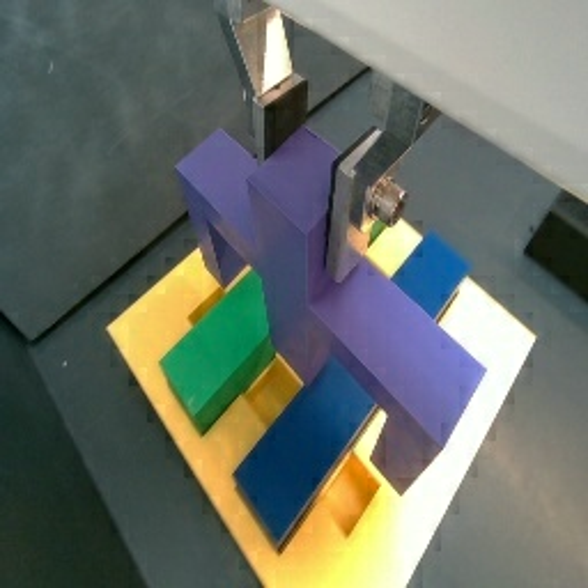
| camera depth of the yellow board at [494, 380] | 256mm |
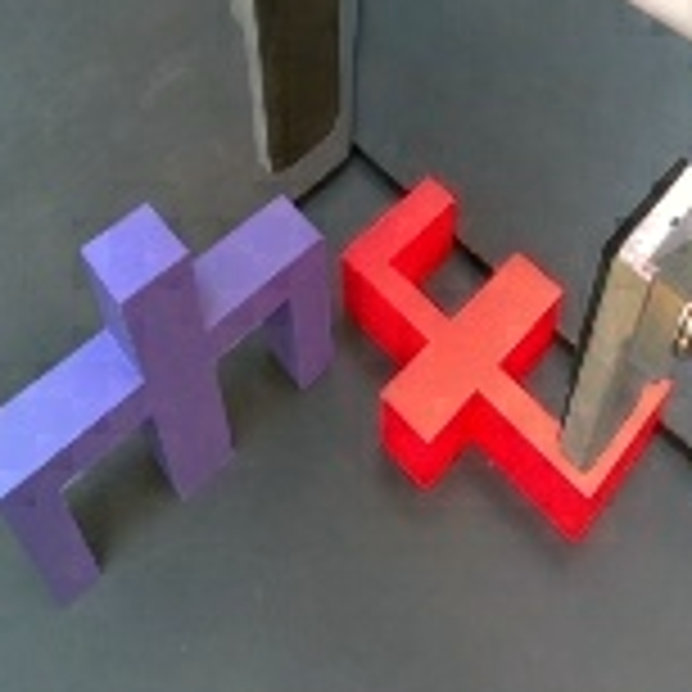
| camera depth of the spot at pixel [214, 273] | 313mm |
